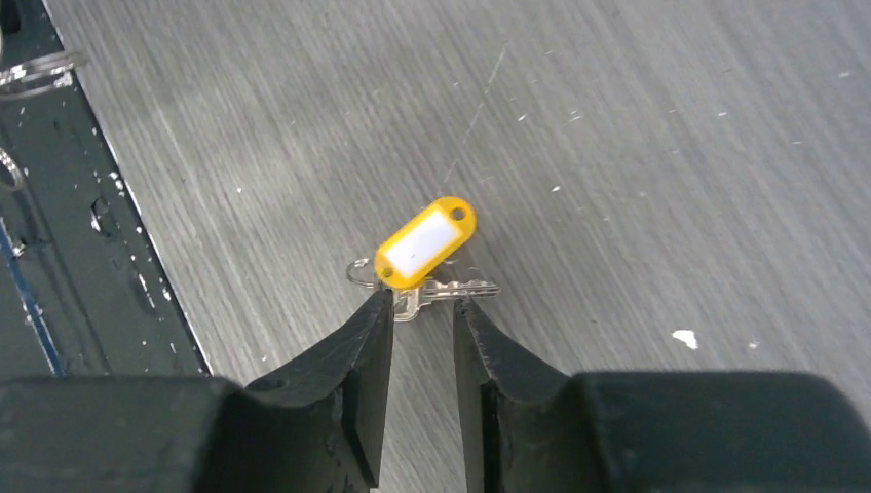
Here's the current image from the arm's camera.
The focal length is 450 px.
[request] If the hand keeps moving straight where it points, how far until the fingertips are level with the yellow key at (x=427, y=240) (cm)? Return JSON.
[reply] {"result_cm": 4.4}
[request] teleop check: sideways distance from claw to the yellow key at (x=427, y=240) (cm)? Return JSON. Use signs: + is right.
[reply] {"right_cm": 0.2}
